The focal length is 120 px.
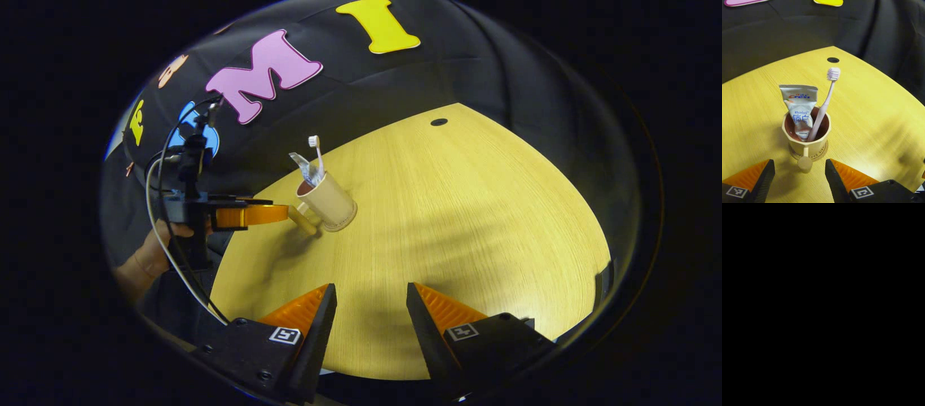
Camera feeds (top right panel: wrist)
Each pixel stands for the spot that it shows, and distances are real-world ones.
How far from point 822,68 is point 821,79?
0.267ft

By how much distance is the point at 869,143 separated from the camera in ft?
0.912

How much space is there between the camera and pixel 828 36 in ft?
1.647

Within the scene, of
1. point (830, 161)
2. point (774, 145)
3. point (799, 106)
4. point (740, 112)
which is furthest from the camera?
point (740, 112)

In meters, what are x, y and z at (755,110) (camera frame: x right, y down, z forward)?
(-0.188, 0.027, 0.301)

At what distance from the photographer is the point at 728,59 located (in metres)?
0.289

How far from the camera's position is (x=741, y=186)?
0.186 ft

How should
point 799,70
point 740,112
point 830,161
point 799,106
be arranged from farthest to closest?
point 799,70 > point 740,112 > point 799,106 > point 830,161

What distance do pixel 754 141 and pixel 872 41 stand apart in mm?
824

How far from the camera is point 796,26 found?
36.1cm

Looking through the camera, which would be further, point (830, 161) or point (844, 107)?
point (844, 107)

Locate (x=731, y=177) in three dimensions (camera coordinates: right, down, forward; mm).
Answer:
(-79, 78, 65)

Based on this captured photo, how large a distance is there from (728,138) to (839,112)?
313mm

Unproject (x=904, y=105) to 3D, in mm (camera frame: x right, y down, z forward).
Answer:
(303, 11, 382)

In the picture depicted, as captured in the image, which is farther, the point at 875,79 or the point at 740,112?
the point at 875,79

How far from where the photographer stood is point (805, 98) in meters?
0.162

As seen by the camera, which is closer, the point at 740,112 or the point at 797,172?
the point at 797,172

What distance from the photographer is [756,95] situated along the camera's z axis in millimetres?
337

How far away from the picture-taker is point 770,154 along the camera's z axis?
0.229m

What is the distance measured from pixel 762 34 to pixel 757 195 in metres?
0.439

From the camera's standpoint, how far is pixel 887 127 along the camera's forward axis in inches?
12.38

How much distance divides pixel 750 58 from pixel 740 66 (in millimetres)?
50

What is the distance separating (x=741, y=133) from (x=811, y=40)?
0.481m
